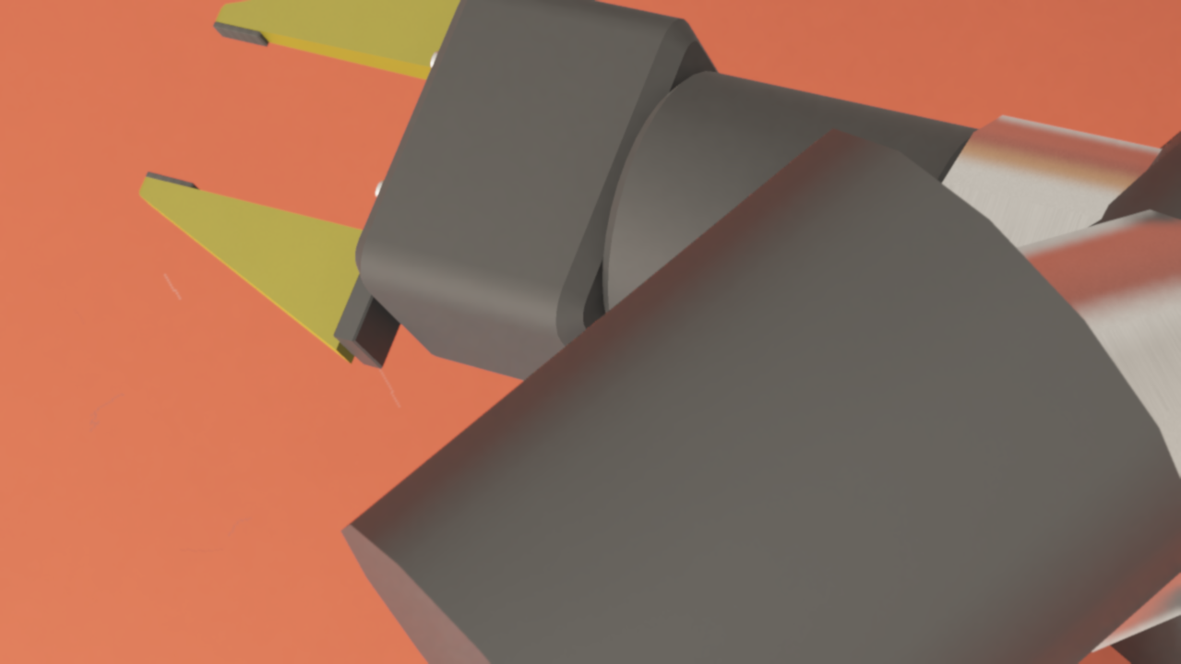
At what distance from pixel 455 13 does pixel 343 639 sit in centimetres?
23.9

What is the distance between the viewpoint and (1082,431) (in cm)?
47.4

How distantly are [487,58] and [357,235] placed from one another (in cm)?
5.6

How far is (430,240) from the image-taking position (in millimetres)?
649

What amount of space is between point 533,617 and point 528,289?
0.19m

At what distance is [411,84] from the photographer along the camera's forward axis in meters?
0.90

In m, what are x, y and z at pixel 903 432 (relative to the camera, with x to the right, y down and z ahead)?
(0.051, 0.016, 0.467)

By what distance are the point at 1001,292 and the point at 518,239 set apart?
7.38 inches

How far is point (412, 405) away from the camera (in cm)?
86.5

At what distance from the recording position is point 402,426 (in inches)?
33.97

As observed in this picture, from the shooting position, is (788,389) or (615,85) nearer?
(788,389)

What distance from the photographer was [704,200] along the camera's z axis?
62.4cm

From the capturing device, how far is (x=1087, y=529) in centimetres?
47.9

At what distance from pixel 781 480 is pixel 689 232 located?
166 mm

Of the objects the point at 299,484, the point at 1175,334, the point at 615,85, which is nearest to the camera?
the point at 1175,334

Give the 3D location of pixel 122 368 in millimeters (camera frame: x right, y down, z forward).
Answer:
(-140, 11, 868)

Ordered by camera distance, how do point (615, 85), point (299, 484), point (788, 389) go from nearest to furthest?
point (788, 389)
point (615, 85)
point (299, 484)

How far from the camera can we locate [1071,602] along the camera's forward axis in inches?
19.06

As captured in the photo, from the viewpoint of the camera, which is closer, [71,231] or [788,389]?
[788,389]

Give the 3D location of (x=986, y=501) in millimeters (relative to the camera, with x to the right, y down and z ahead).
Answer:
(64, 27, 470)

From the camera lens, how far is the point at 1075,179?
0.60 meters

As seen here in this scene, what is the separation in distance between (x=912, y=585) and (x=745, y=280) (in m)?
0.06
